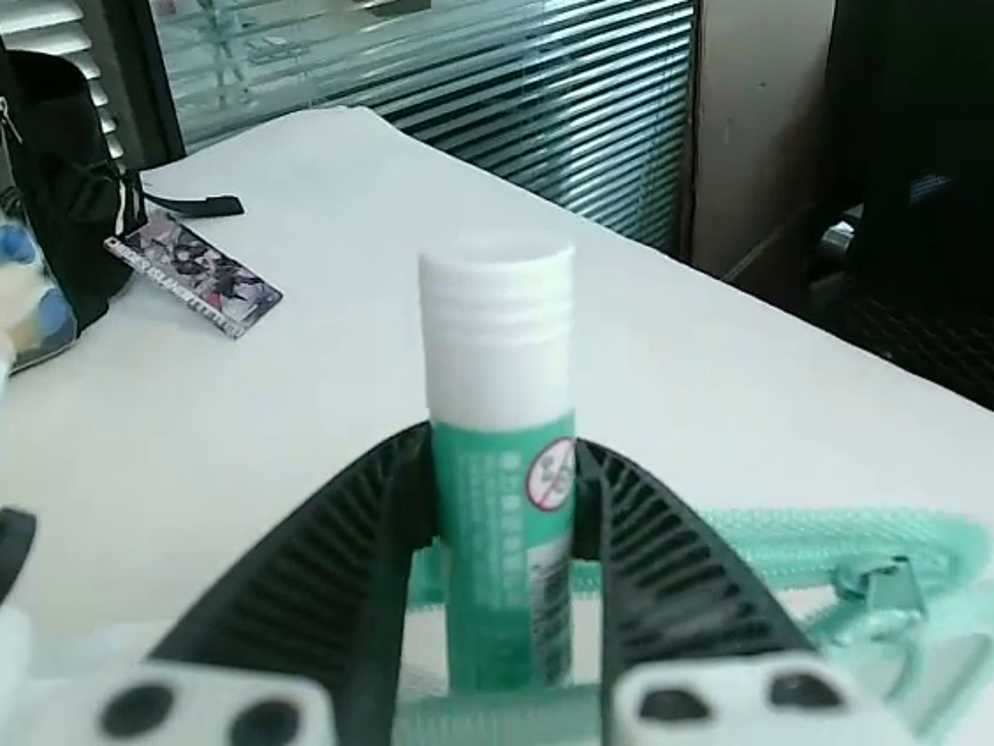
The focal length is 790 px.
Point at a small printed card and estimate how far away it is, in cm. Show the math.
Position in the image: (190, 273)
Opposite edges: (137, 230), (260, 318)
Size in pixels = √((260 - 137)² + (318 - 230)²) = 151 px
Real size ≈ 10.1 cm
Distance from the camera = focal length · real size / size in pixels = 790 · 10.1 / 151 = 52.8 cm
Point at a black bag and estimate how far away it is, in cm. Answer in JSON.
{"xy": [41, 146], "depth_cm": 43.8}
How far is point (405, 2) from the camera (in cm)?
86.0
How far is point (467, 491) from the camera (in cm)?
12.3
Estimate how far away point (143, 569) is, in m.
0.365
